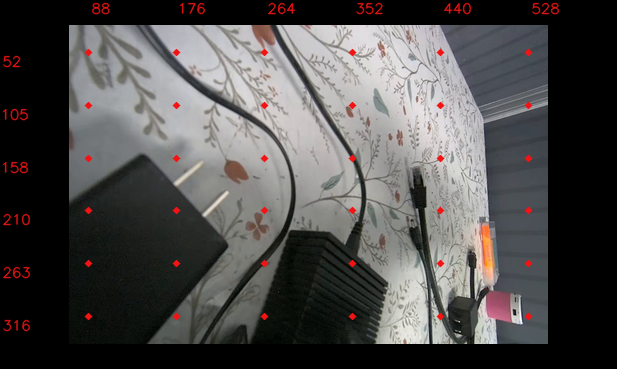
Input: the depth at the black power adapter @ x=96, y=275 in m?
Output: about 0.050 metres
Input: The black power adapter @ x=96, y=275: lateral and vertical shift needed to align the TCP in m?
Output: left: 0.046 metres, then up: 0.053 metres
